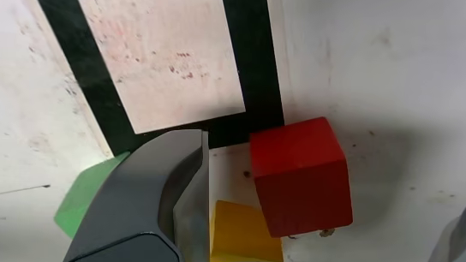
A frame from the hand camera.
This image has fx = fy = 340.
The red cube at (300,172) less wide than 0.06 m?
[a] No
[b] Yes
b

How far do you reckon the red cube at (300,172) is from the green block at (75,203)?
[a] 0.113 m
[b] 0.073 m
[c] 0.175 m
a

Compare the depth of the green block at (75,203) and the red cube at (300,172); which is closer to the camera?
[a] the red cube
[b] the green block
a

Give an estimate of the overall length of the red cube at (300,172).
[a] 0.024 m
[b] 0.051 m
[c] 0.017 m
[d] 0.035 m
b

